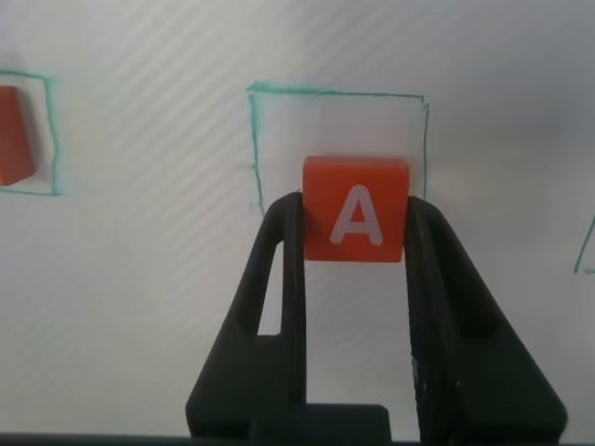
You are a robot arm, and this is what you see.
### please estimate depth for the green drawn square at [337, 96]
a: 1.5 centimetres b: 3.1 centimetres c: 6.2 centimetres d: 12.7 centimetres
d

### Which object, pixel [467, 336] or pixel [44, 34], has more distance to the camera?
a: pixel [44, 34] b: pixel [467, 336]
a

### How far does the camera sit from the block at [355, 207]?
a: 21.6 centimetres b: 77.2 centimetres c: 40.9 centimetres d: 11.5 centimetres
d

